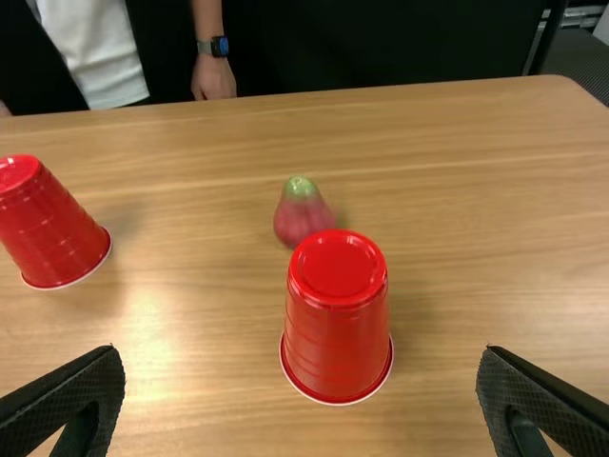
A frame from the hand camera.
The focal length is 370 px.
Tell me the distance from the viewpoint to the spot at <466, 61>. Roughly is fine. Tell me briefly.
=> I'd estimate 30 in.
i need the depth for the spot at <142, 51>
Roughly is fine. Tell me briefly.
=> I'd estimate 25 in.
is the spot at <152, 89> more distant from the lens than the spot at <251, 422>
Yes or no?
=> yes
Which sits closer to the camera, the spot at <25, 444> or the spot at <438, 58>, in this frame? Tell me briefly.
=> The spot at <25, 444> is nearer.
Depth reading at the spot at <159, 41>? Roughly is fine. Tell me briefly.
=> Maybe 25 in.
